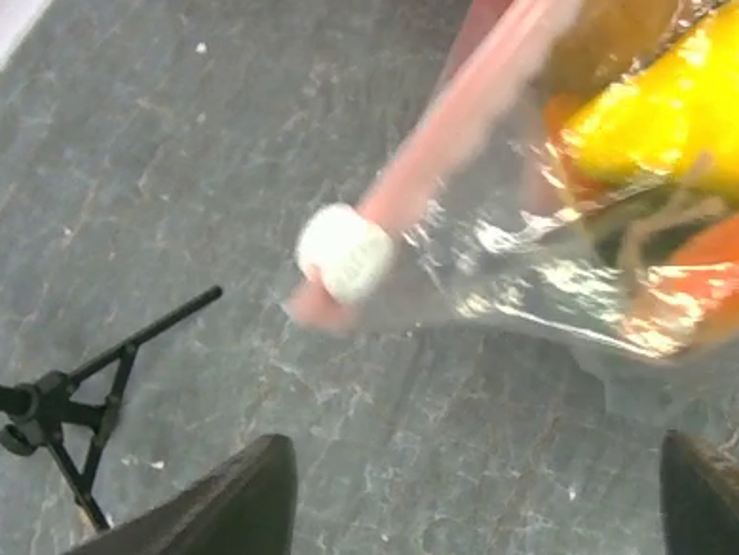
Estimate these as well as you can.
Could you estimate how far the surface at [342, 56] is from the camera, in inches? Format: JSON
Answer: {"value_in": 21.9}
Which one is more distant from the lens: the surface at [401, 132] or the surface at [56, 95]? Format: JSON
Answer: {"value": "surface at [56, 95]"}
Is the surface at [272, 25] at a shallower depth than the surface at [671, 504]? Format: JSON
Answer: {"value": false}
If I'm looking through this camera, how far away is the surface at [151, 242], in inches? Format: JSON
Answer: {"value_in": 22.6}
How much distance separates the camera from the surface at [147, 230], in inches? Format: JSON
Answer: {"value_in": 22.7}
